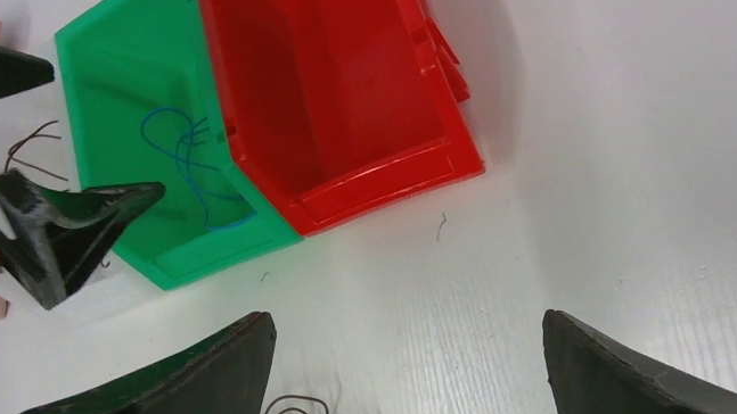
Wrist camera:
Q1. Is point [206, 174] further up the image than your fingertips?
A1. yes

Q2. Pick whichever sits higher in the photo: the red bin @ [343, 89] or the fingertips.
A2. the red bin @ [343, 89]

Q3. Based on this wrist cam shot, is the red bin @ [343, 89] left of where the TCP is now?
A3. yes

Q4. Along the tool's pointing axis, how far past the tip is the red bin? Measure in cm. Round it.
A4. 22 cm

